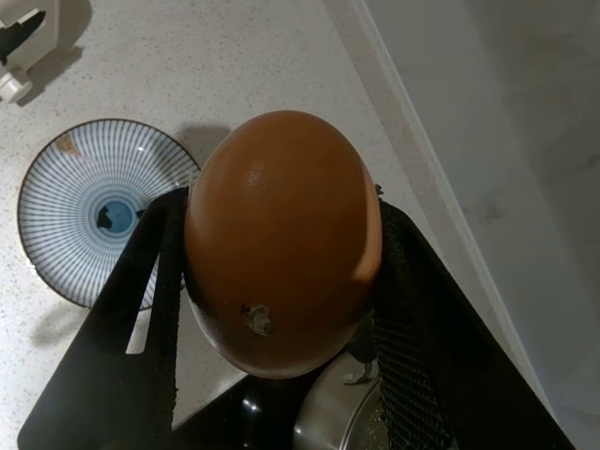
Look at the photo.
The range from the camera to the striped plate at 103,207 is 43.3 centimetres.
As for the spot at 424,40 and the spot at 15,174, the farther away is the spot at 424,40.
Taking depth into account, the steel pan at 328,430 and the striped plate at 103,207 are 28.4 centimetres apart.
Comparing the spot at 542,304 and the spot at 84,121, the smaller distance from the camera belongs to the spot at 84,121.
